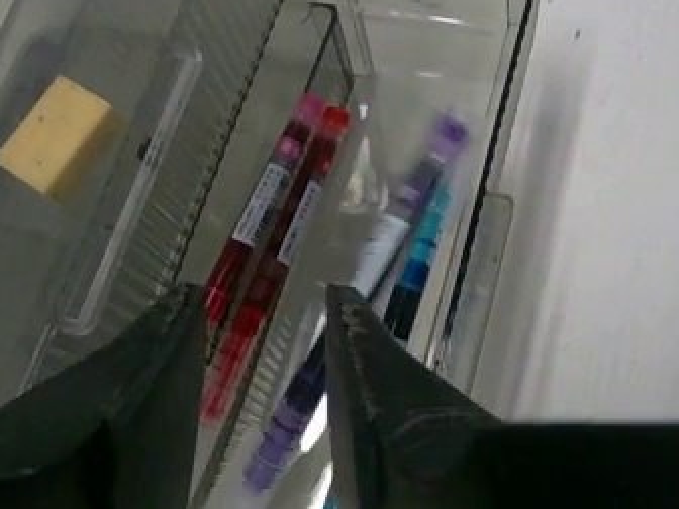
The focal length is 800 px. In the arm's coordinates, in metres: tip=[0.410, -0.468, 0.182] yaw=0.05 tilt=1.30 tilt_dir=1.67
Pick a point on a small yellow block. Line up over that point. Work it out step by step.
Small yellow block: pixel (49, 154)
Where the gripper would land: (369, 431)
Error right in the picture ≈ -0.077 m
Error up in the picture ≈ 0.064 m
Picture right, in the arm's axes = (cos(yaw), sin(yaw)) = (cos(0.05), sin(0.05)) = (0.999, 0.050)
Picture up, in the arm's axes = (-sin(yaw), cos(yaw)) = (-0.050, 0.999)
Move = error right · picture right + error up · picture up = -0.077 · (0.999, 0.050) + 0.064 · (-0.050, 0.999) = (-0.080, 0.060) m
Target = tip + move = (0.410, -0.468) + (-0.080, 0.060) = (0.330, -0.408) m
Distance to move = √((-0.080)² + 0.060²) = 0.100 m
Lined up before the move (within 0.02 m)? 0.100 ≥ 0.02, so no
